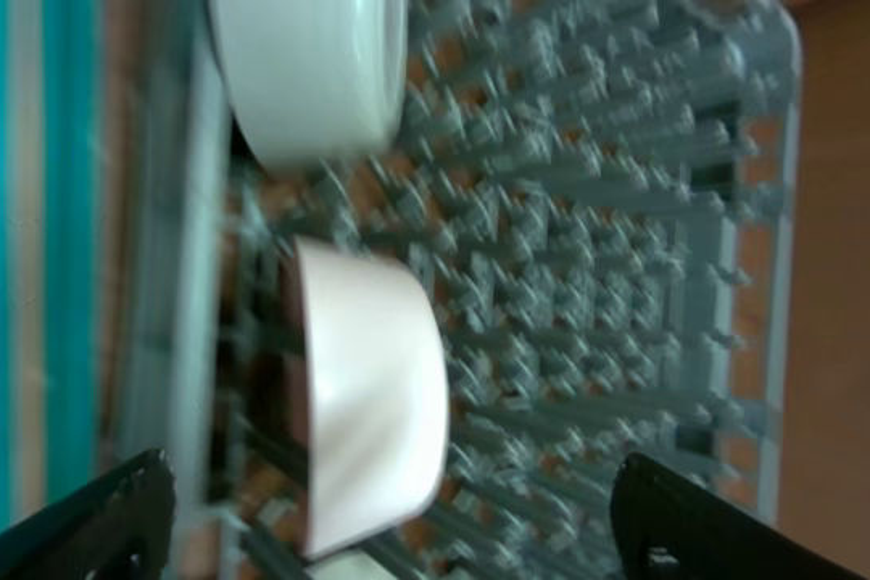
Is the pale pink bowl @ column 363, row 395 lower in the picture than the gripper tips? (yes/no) No.
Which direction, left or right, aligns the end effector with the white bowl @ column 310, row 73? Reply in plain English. Relative to the end effector, the white bowl @ column 310, row 73 falls on the left.
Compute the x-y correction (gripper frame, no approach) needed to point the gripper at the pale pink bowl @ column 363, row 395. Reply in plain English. The in-plane displacement from the gripper axis to the pale pink bowl @ column 363, row 395 amounts to 0.9 cm left and 2.6 cm down.
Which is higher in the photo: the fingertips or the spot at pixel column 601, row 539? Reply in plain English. In the photo, the fingertips appear higher than the spot at pixel column 601, row 539.
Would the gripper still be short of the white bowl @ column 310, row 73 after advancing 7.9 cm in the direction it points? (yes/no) Yes
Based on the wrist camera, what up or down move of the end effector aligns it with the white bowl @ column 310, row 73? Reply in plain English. In the end effector frame, the vertical misalignment between the approach axis and the white bowl @ column 310, row 73 is 6.4 cm up.
